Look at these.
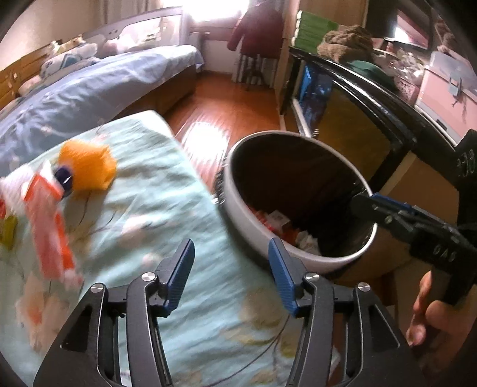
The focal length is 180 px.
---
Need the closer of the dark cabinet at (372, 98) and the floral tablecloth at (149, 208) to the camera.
the floral tablecloth
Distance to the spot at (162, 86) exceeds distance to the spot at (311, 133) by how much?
The gap is 30.6 cm.
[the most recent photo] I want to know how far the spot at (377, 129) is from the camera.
It's 24.1 cm away.
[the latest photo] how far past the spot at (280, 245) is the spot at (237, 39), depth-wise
It's 130.6 cm deeper.
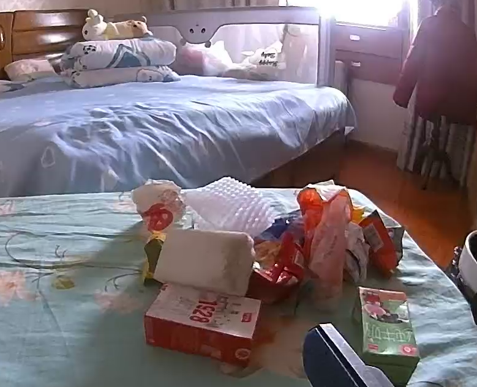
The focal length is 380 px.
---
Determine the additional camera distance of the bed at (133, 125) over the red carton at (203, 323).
50.5 cm behind.
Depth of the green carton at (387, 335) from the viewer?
The green carton at (387, 335) sits about 26.6 cm away.
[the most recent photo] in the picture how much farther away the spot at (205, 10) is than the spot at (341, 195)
About 199.5 cm.
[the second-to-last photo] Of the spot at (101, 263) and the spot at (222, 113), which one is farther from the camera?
It would be the spot at (222, 113).
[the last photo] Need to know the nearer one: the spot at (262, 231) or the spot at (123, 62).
The spot at (262, 231).
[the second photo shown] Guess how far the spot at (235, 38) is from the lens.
Estimated at 240.7 cm.
